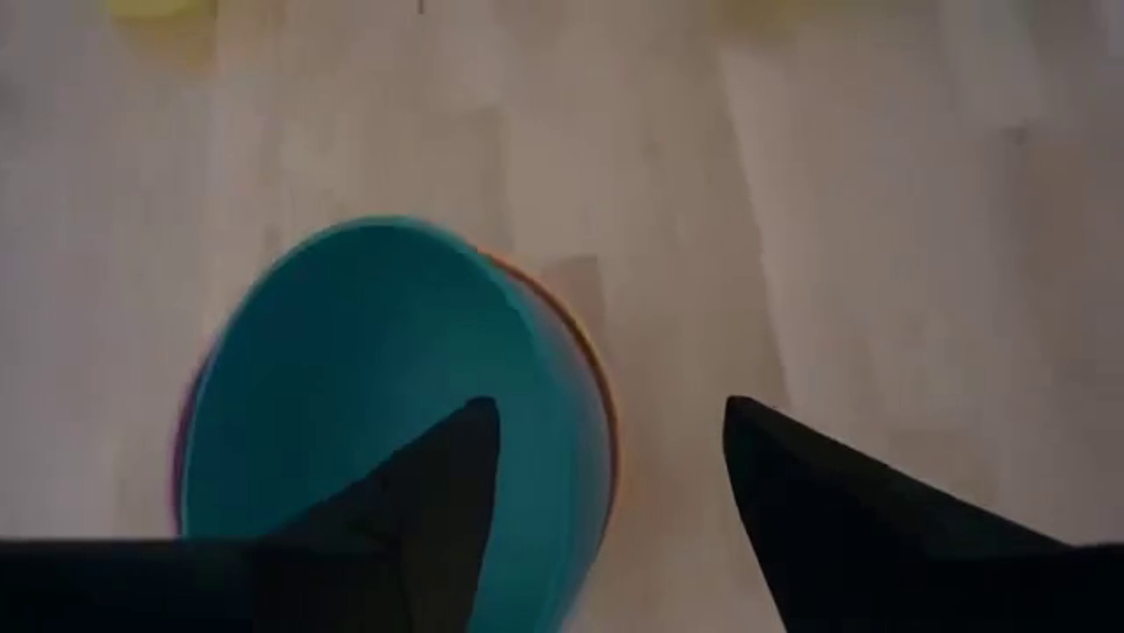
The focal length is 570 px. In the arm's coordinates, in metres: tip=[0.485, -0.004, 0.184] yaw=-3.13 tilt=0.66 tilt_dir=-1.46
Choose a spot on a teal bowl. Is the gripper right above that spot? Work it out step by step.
Teal bowl: pixel (389, 326)
Going straight down, the gripper lands at: (618, 471)
Error right in the image ≈ -0.085 m
Error up in the image ≈ 0.049 m
Image right, in the arm's axes = (cos(yaw), sin(yaw)) = (cos(-3.13), sin(-3.13)) = (-1.000, -0.012)
Image up, in the arm's axes = (-sin(yaw), cos(yaw)) = (0.012, -1.000)
Move = error right × image right + error up × image up = -0.085 × (-1.000, -0.012) + 0.049 × (0.012, -1.000) = (0.086, -0.048) m
Target = tip + move = (0.485, -0.004) + (0.086, -0.048) = (0.571, -0.052) m
Distance to move = √(0.086² + (-0.048)²) = 0.098 m
Lined up (within 0.02 m)? 0.098 ≥ 0.02, so no
